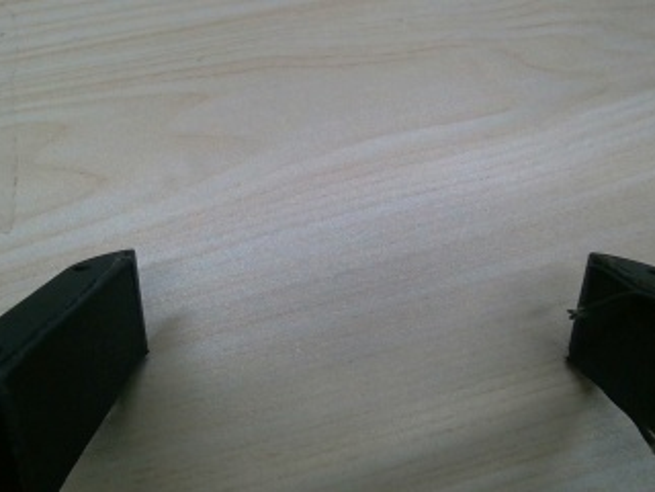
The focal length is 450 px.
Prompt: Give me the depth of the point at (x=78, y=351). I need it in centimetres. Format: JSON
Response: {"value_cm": 6.8}

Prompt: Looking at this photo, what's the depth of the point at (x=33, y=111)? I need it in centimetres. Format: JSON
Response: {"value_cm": 12.9}

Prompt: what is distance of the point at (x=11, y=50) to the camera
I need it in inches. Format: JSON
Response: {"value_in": 5.5}

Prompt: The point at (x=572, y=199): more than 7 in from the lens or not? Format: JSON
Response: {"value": false}

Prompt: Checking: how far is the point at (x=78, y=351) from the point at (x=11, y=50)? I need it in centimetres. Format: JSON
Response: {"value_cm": 12.4}

